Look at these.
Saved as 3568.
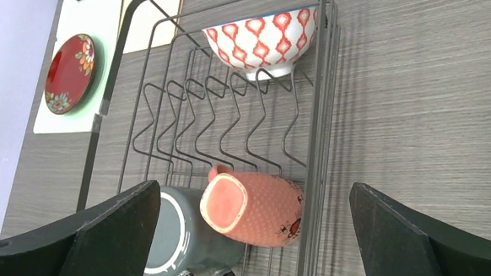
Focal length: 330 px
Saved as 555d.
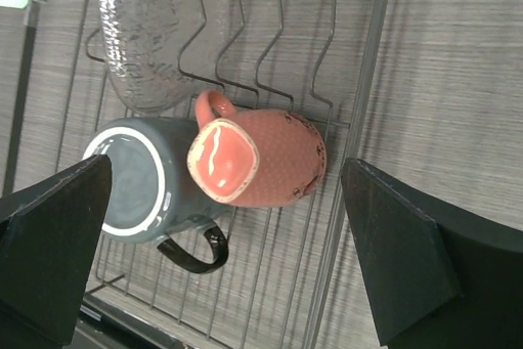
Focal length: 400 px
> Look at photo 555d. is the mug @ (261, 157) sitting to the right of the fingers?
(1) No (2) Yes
2
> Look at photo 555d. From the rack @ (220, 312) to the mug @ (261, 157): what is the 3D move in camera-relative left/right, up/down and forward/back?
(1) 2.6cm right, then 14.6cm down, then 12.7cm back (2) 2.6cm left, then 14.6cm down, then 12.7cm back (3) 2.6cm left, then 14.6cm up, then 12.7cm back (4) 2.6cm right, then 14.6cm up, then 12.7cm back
4
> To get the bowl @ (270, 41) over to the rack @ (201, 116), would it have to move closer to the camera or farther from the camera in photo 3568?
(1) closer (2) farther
2
